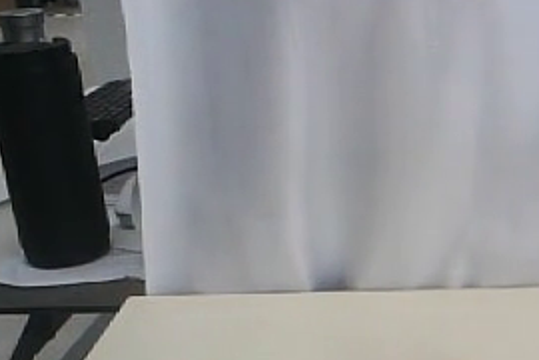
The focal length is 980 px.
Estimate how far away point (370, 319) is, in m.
0.674
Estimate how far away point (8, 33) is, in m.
0.772
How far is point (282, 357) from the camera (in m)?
0.628
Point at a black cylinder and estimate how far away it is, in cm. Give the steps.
Position in the image: (34, 83)
Edges: (25, 44), (69, 264)
Apparent size = √((69 − 25)² + (264 − 44)²) = 224 px
Real size ≈ 17.5 cm
Distance from the camera = focal length × real size ÷ apparent size = 980 × 17.5 ÷ 224 = 76.6 cm
